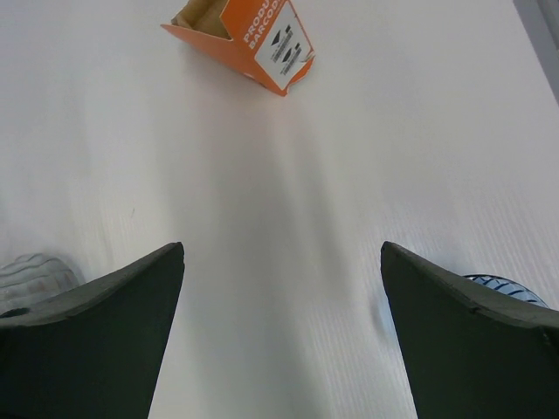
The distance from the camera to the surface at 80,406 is 8 cm.
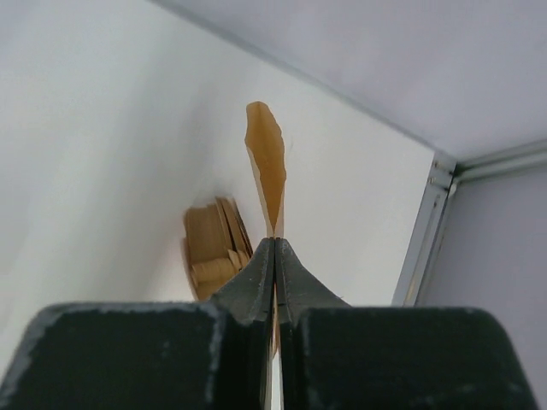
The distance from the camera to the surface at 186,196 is 41 cm.
